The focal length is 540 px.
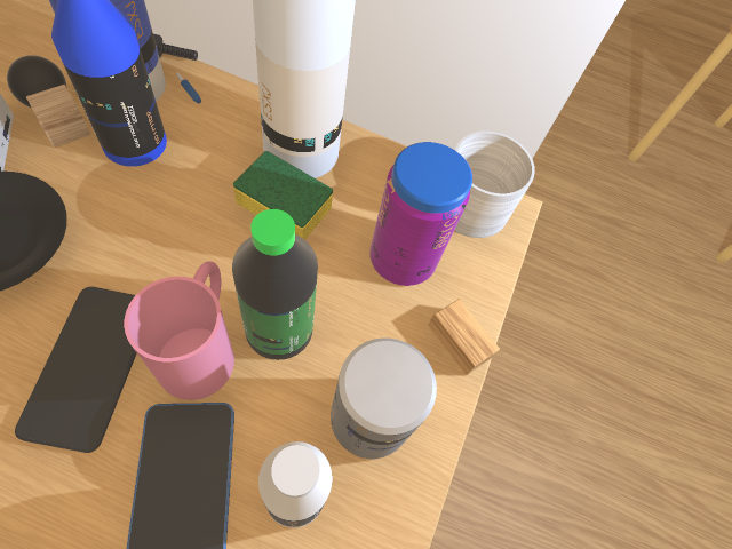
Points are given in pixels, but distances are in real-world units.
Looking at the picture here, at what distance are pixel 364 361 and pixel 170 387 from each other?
0.565 feet

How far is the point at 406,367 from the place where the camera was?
406 mm

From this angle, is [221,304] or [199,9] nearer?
[221,304]

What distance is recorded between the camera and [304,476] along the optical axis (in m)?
0.33

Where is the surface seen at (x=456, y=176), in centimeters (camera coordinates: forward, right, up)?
(45.3, 7.6, 8.2)

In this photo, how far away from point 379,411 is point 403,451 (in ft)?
0.38

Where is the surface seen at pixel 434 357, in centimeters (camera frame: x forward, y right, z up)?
(53.0, 6.7, -8.2)

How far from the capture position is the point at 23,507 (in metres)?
0.43

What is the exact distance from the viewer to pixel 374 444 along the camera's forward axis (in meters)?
0.42

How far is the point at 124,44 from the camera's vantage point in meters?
0.48

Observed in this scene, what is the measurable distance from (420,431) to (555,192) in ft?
3.92

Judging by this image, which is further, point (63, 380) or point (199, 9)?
point (199, 9)

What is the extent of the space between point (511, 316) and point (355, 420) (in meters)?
1.00

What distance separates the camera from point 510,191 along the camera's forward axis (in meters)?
0.61

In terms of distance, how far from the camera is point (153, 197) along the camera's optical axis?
0.58 m

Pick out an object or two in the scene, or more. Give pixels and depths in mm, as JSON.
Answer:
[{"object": "mug", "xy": [180, 331], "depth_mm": 505}, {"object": "sponge", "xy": [284, 192], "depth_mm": 559}, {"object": "jar", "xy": [419, 212], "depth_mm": 451}]

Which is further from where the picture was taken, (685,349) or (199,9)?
(685,349)

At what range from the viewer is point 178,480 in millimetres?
444
